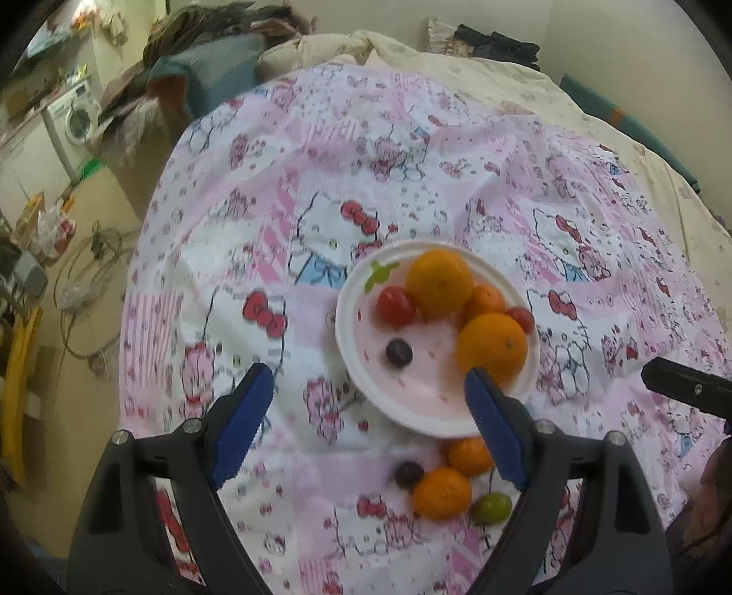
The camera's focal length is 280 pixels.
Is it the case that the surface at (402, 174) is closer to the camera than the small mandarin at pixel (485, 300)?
No.

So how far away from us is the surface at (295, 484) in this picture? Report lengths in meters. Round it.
The depth is 0.17 m.

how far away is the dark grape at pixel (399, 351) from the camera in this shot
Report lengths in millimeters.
Maybe 231 mm.

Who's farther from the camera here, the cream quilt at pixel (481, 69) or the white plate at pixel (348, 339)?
Probably the cream quilt.

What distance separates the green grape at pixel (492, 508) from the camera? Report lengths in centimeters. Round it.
Roughly 16 cm.

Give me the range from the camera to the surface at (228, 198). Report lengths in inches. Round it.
Its depth is about 11 in.

